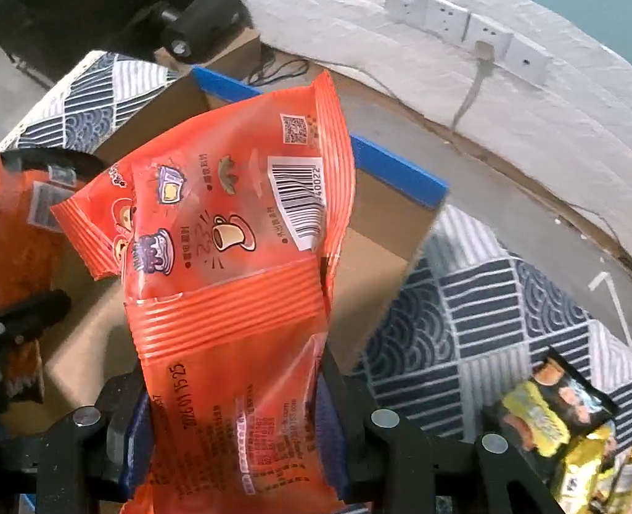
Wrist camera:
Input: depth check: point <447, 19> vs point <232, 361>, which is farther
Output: point <447, 19>
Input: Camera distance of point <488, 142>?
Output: 79.5 centimeters
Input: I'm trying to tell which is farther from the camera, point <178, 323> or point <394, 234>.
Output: point <394, 234>
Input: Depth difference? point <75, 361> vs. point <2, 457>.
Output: 22.1 centimeters
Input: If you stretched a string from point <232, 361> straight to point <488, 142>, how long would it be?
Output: 87.0 centimeters
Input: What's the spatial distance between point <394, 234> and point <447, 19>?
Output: 57.2 centimeters
